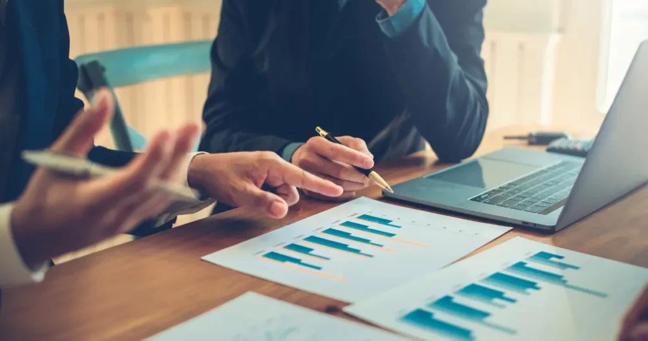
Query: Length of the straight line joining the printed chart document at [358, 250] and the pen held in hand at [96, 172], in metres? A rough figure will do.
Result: It's about 0.32 metres.
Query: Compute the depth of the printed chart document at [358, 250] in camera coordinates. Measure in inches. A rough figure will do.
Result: About 39 inches from the camera.
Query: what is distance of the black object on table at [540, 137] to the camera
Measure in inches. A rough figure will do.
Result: About 60 inches from the camera.
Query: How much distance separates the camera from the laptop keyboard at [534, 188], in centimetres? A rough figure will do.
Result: Maybe 119 centimetres.
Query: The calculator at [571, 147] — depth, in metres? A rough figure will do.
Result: That's 1.42 metres.
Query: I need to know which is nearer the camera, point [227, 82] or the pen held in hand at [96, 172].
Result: Closer: the pen held in hand at [96, 172]
